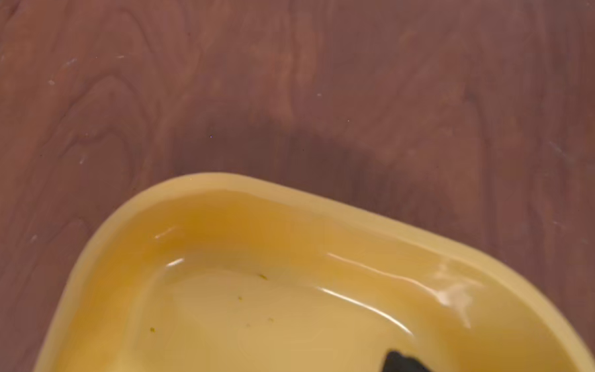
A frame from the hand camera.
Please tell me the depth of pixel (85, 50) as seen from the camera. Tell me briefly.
Pixel (85, 50) is at a depth of 22.4 cm.
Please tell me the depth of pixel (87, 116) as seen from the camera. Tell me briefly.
Pixel (87, 116) is at a depth of 21.6 cm.
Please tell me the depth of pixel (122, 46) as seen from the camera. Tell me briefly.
Pixel (122, 46) is at a depth of 22.9 cm.
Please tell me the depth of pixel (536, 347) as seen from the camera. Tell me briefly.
Pixel (536, 347) is at a depth of 17.8 cm.
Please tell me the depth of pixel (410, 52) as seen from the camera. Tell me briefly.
Pixel (410, 52) is at a depth of 26.1 cm.
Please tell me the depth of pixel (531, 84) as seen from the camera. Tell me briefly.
Pixel (531, 84) is at a depth of 26.9 cm.
